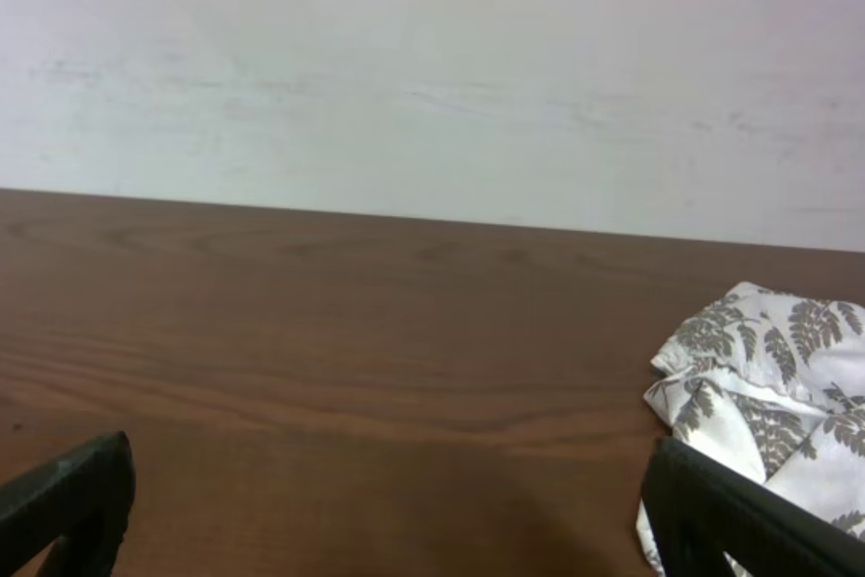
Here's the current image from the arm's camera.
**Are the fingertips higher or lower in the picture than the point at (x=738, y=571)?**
higher

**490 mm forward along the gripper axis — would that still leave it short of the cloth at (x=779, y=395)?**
no

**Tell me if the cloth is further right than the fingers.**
yes

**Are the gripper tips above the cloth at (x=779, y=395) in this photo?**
no

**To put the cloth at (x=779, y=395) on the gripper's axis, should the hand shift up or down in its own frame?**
down

